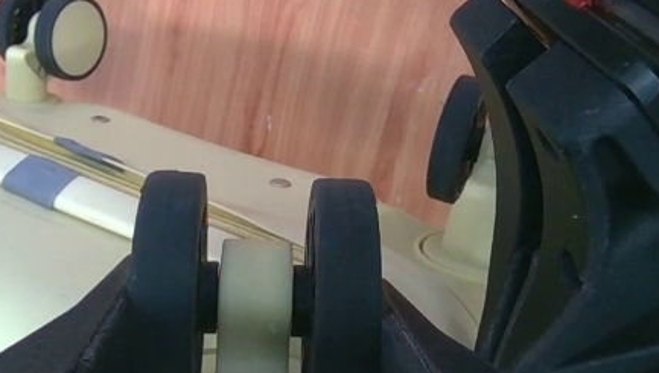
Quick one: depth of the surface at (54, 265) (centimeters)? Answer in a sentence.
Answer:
The surface at (54, 265) is at a depth of 22.7 centimeters.
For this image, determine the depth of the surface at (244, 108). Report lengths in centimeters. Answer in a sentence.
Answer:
The surface at (244, 108) appears at a camera distance of 45.7 centimeters.
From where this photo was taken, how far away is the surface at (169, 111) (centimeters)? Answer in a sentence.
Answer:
The surface at (169, 111) sits 48.0 centimeters from the camera.
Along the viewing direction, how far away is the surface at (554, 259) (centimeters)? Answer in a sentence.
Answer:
The surface at (554, 259) is at a depth of 14.4 centimeters.
